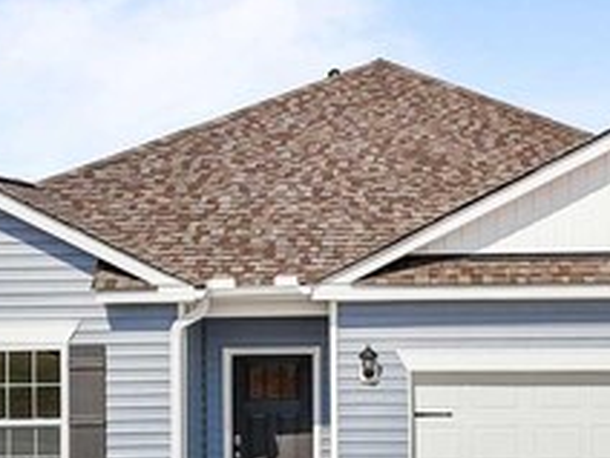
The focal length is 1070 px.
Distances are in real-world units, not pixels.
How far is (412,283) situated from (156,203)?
16.6ft

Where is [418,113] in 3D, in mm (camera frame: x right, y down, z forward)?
(1908, -1904, 17919)

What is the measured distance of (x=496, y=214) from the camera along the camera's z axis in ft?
39.3

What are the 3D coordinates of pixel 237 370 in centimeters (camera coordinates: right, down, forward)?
(-82, 173, 1309)

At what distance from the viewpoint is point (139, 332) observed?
1173 centimetres

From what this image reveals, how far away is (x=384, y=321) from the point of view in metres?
11.7

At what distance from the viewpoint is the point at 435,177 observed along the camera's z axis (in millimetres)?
15978

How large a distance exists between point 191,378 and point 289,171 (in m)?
4.79

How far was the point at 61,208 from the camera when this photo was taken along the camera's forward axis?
13063 millimetres

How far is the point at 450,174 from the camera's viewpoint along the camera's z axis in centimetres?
1605

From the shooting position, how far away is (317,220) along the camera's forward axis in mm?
14792

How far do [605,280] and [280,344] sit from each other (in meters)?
3.97

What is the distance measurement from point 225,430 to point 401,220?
3.94 m

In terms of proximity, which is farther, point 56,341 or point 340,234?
point 340,234

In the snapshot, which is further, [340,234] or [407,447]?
[340,234]

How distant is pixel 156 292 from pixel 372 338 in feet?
7.82

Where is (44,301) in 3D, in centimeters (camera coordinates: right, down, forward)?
(-281, 79, 1177)

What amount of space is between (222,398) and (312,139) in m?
5.52

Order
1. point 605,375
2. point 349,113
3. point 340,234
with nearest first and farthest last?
1. point 605,375
2. point 340,234
3. point 349,113

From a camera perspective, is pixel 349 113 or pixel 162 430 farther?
pixel 349 113

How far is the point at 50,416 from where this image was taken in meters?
11.7

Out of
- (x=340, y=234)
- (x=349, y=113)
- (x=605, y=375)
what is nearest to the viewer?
(x=605, y=375)

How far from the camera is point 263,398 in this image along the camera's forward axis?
515 inches
